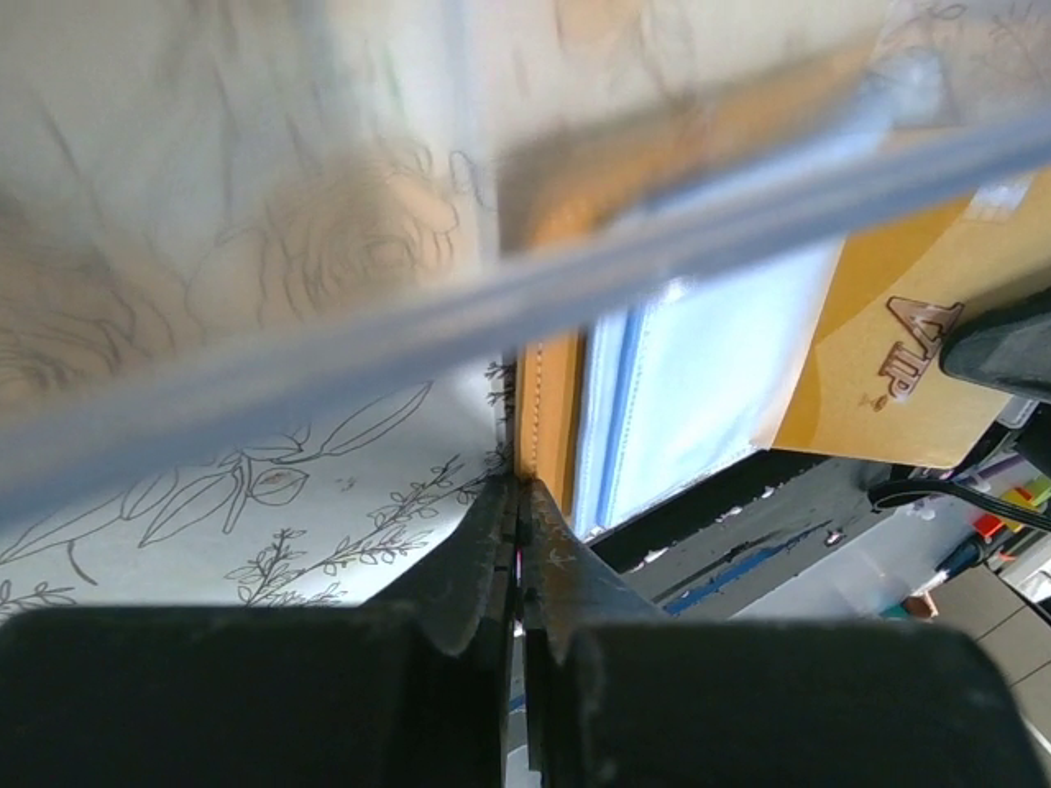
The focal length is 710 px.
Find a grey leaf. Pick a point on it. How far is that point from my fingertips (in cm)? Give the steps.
Where the fingertips would meet: pixel (515, 490), depth ≈ 14.9 cm
Grey leaf: pixel (380, 417), depth ≈ 11.5 cm
Forward = object depth − fingertip depth = 11.5 − 14.9 = -3.4 cm
Right of the fingertips ≈ -2.1 cm
Down from the fingertips ≈ -1.6 cm
Distance = √(forward² + right² + down²) = √((-3.4)² + (-2.1)² + (-1.6)²) = 4.3 cm
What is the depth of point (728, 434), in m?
0.18
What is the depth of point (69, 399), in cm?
8.3
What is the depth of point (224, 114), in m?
0.07
